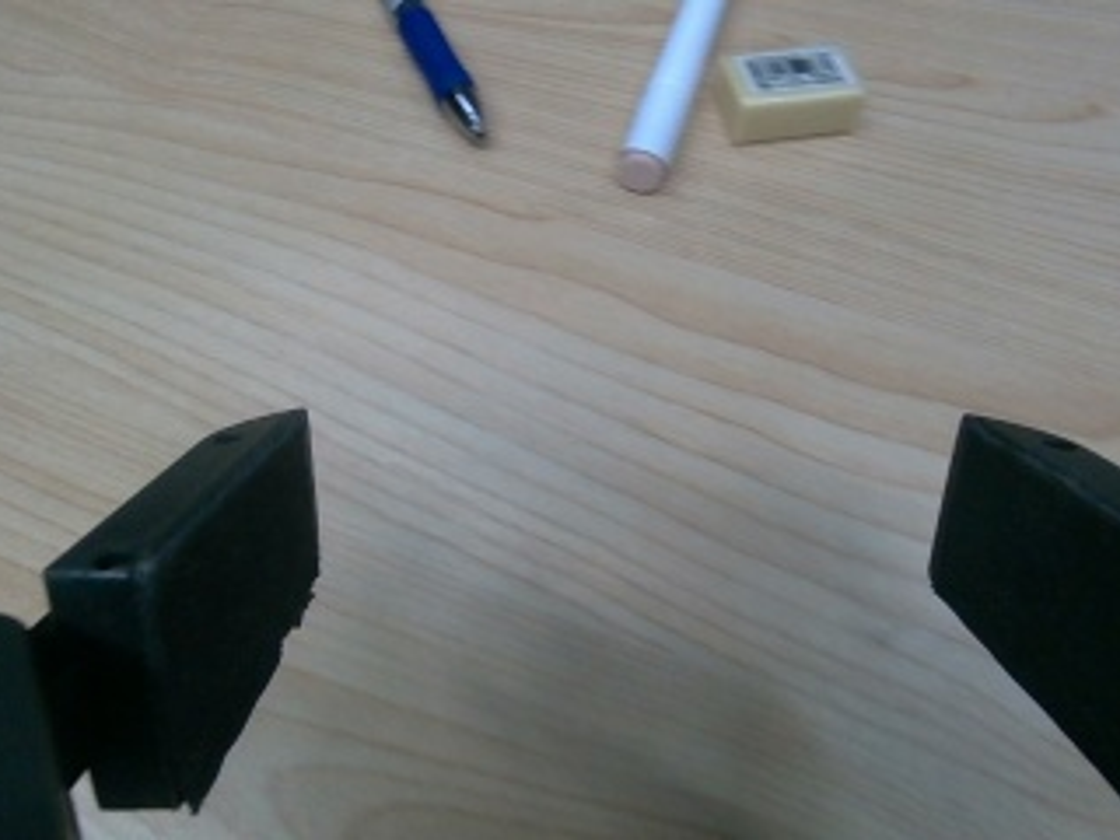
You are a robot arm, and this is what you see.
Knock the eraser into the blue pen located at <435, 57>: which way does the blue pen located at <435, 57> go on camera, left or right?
left
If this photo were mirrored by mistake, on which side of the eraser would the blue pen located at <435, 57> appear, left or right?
right
